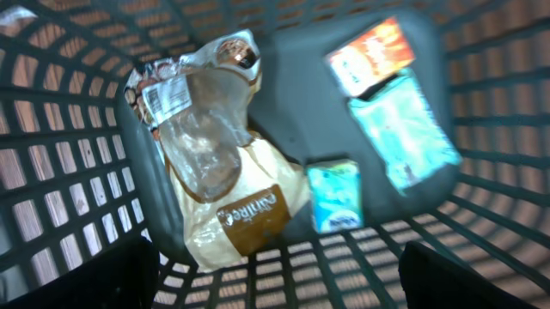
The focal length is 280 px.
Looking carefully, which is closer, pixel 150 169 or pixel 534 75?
pixel 534 75

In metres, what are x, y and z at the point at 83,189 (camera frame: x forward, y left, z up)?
(0.232, 0.161, -0.028)

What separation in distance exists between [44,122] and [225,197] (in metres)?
0.16

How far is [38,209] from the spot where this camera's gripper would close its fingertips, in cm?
18.7

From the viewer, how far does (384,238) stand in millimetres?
292

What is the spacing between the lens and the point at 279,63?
306mm

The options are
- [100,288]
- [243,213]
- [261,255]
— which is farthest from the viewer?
[261,255]

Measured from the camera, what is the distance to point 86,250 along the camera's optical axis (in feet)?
0.72

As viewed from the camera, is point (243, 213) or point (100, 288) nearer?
point (100, 288)

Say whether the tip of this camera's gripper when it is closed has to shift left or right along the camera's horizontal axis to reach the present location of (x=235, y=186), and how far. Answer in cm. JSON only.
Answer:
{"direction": "left", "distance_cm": 3.9}

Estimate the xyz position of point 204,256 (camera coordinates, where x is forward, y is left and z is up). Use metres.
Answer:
(0.282, 0.072, -0.102)

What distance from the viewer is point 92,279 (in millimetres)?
66

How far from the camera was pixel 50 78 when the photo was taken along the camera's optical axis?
8.22 inches

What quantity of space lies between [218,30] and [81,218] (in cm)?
19.8

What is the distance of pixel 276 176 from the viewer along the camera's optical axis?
273 millimetres

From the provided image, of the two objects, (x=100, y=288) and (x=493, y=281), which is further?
(x=493, y=281)

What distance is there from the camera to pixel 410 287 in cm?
9.0

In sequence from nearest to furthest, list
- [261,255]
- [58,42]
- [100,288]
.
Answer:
[100,288], [58,42], [261,255]

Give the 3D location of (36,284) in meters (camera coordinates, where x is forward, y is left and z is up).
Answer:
(0.178, 0.155, -0.083)

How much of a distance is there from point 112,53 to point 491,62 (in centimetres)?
33.6

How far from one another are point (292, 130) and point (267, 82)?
0.197 ft

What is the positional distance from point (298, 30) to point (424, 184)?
226 mm

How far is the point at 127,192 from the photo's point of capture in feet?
0.95

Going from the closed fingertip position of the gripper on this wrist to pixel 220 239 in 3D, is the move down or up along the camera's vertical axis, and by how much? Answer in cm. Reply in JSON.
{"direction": "down", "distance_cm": 5.1}

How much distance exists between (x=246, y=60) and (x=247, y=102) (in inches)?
1.61

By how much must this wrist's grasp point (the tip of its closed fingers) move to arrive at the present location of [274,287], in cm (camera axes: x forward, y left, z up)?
(15.9, 0.1, -8.8)

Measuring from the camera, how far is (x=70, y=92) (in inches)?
9.07
